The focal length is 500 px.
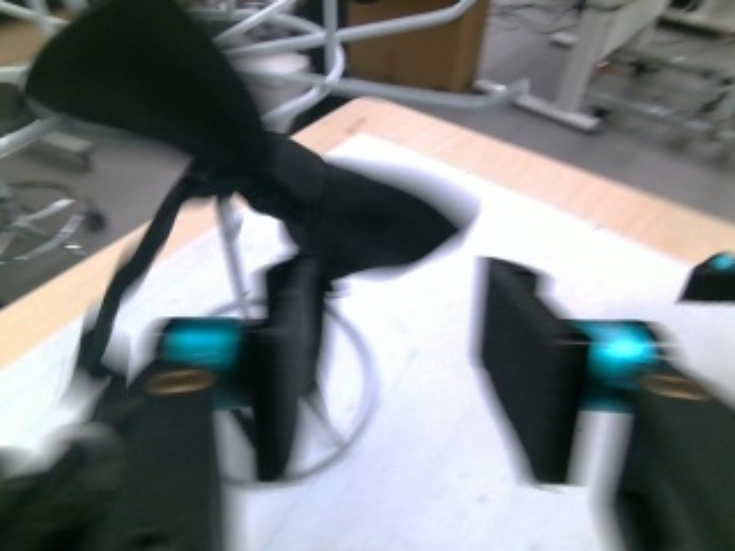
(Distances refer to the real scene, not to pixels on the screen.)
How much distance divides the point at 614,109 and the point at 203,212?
1.902 m

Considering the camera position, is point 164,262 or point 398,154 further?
point 398,154

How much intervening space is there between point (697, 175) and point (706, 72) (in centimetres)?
70.7

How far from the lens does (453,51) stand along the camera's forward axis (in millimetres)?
1819

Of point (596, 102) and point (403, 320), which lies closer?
point (403, 320)

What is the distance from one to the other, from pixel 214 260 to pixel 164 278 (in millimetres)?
40

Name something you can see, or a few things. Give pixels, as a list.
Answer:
- black cloth (240, 148)

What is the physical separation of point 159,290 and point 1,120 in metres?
0.858

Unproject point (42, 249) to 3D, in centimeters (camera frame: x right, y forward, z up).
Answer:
(-80.1, 118.8, 6.5)

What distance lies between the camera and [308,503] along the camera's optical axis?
0.850 ft

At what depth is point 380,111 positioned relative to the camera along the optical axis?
605mm

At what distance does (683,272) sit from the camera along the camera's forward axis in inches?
15.80

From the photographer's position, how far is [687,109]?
1.870 metres

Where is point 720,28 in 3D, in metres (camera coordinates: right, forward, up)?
(1.786, 2.590, 1.254)

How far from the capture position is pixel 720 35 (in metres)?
2.614

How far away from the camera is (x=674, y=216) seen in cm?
48.4

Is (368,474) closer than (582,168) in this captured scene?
Yes

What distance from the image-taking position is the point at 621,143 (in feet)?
5.983
